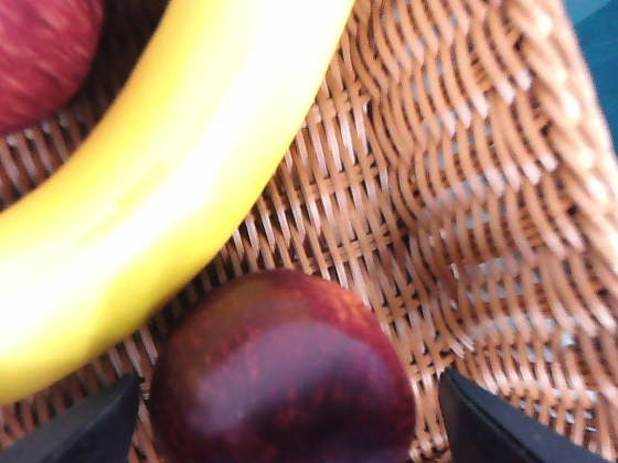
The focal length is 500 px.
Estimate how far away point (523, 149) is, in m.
0.12
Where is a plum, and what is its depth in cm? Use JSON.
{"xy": [283, 398], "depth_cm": 9.6}
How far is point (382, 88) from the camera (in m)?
0.16
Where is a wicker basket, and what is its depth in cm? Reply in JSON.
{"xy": [459, 221], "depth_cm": 14.5}
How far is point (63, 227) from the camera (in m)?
0.11
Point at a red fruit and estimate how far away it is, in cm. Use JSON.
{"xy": [7, 56], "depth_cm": 10.5}
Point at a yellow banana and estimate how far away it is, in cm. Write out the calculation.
Pixel: (151, 198)
Edges: (79, 146), (203, 266)
Size in pixels = sqrt((203 - 79)^2 + (266 - 146)^2) = 173 px
True size: about 4.1 cm
Depth = focal length * true size / size in pixels = 500 * 4.1 / 173 = 11.8 cm
